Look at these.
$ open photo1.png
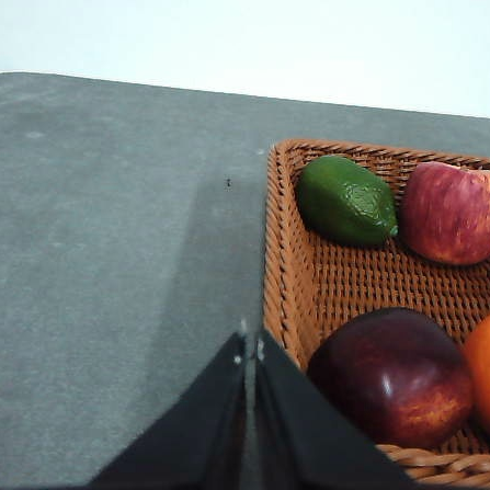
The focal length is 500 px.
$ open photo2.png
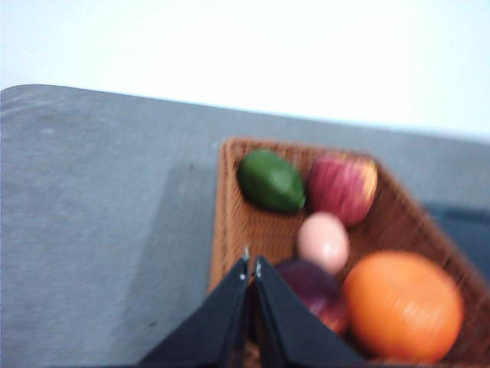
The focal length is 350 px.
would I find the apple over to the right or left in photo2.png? Right
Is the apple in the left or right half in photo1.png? Right
